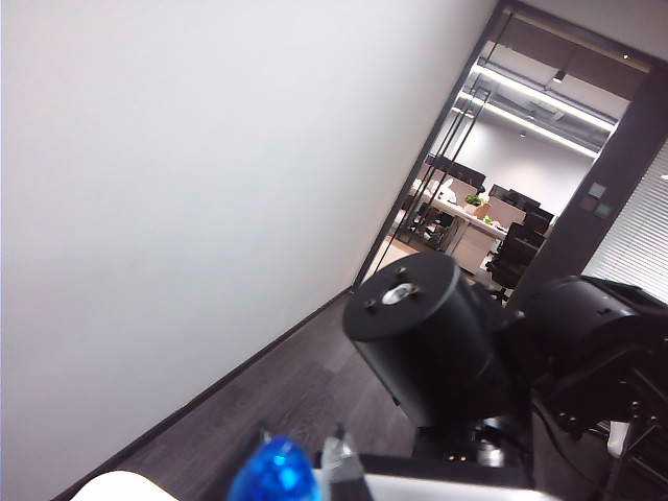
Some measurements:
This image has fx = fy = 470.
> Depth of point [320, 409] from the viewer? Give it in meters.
2.119 m
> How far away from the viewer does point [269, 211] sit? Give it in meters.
1.434 m
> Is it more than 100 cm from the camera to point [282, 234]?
yes
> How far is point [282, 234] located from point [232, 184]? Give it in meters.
0.465 m
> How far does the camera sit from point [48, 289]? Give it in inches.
31.4 in
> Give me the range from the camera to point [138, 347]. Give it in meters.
1.161 m
